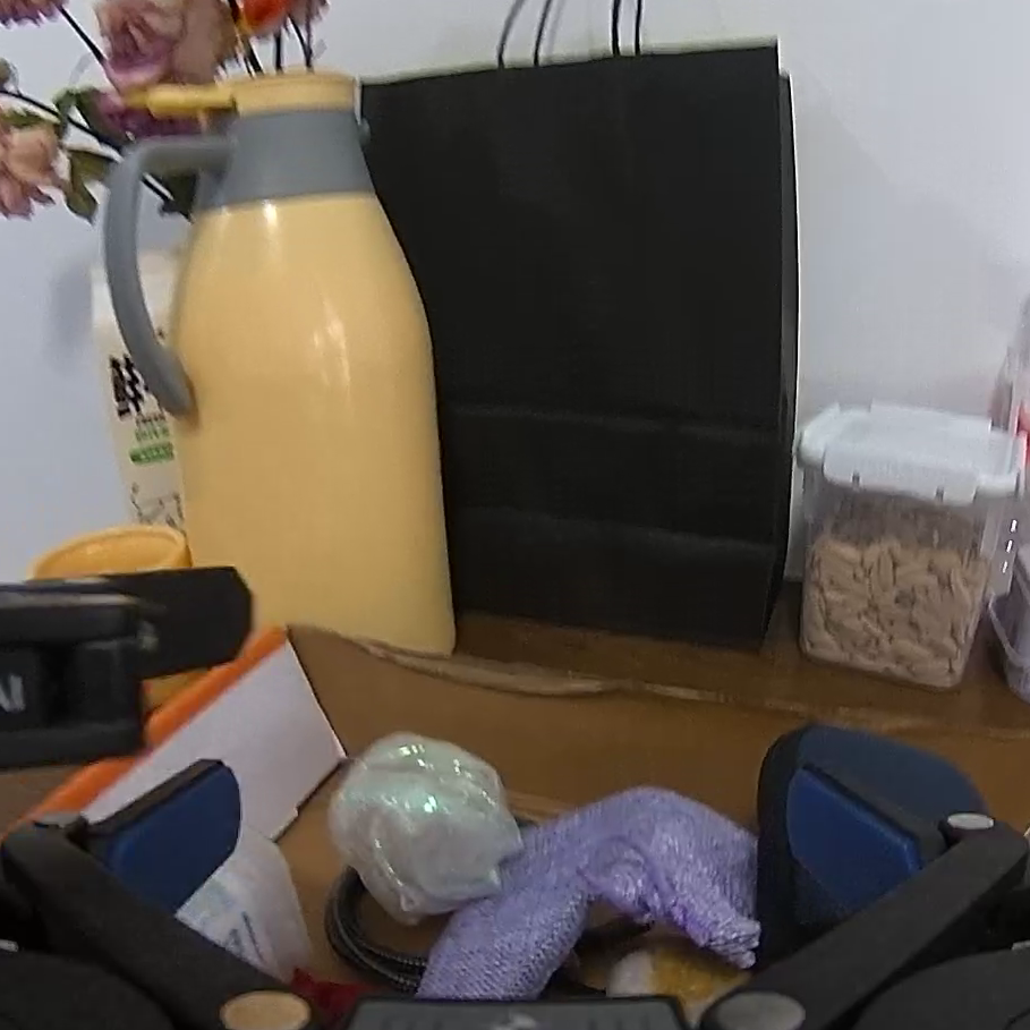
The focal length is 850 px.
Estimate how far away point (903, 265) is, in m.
0.46
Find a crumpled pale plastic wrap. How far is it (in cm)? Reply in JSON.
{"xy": [420, 817], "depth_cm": 25.0}
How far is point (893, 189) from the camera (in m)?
0.44
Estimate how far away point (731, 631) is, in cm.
46.6
